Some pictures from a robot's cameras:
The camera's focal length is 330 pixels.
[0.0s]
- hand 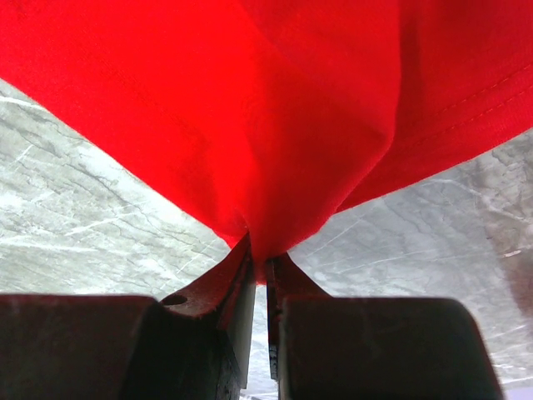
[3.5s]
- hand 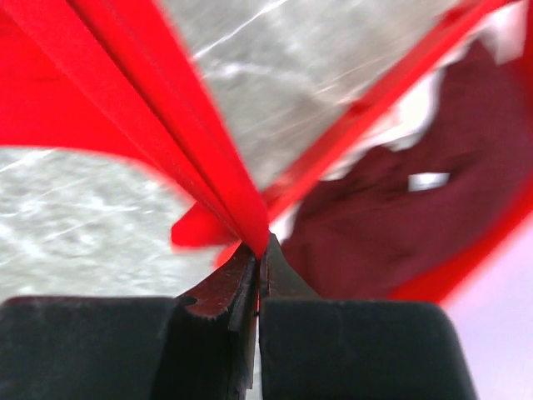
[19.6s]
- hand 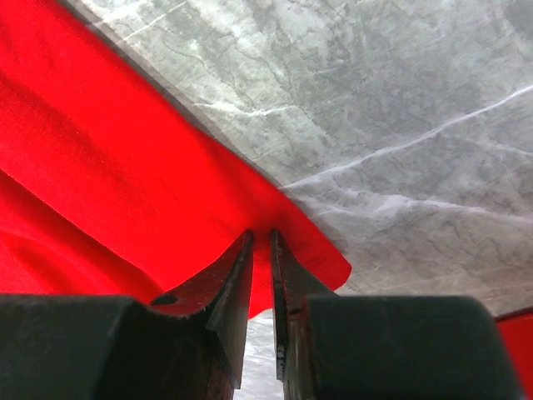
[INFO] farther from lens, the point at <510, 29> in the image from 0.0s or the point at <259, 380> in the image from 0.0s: The point at <259, 380> in the image from 0.0s.
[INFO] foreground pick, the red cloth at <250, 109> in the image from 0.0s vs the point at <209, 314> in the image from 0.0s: The point at <209, 314> in the image from 0.0s.
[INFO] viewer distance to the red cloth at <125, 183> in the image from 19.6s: 5.1 in.
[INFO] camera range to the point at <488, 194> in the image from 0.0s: 5.2 in.
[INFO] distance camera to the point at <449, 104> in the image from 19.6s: 4.1 in.
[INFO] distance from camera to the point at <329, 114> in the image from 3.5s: 14.5 in.
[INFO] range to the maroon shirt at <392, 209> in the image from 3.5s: 13.7 in.
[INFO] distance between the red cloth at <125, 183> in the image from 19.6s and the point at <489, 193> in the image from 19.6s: 5.7 in.
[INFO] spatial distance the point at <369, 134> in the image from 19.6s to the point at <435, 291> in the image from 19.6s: 4.3 in.
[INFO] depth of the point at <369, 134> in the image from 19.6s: 4.5 in.
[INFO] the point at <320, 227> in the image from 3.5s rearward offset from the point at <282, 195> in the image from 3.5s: 2.0 in.
